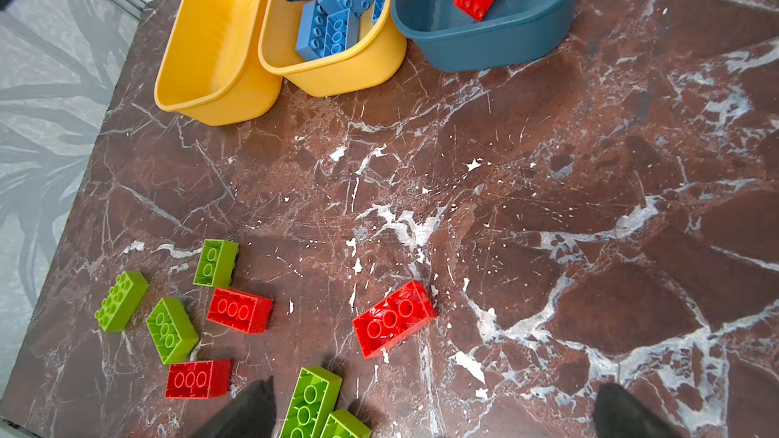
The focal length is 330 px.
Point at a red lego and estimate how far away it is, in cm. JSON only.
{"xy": [404, 311], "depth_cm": 26.5}
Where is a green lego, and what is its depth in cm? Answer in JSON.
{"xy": [314, 398], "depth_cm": 28.1}
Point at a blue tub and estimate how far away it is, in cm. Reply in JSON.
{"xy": [524, 28], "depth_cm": 25.4}
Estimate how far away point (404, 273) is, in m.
0.296
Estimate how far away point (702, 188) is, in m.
0.228
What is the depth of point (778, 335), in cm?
19.5
